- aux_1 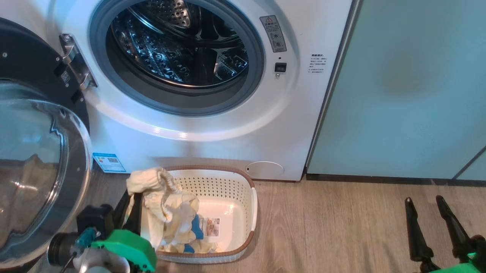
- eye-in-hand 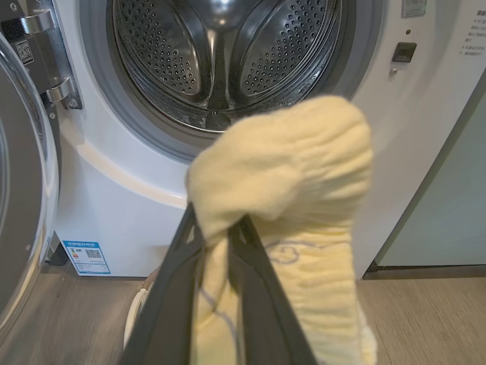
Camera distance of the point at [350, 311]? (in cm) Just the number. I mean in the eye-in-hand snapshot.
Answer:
8.4
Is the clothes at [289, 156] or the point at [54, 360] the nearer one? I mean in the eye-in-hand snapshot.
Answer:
clothes at [289, 156]
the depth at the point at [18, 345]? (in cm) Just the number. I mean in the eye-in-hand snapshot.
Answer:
50.3
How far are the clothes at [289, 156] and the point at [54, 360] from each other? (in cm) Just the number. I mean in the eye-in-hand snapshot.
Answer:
63.2
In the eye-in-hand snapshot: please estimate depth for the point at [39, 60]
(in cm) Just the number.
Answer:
26.9
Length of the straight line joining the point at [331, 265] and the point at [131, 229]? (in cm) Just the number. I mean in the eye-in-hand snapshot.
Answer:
45.7
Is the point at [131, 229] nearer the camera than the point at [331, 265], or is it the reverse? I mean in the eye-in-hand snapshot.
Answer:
point at [331, 265]
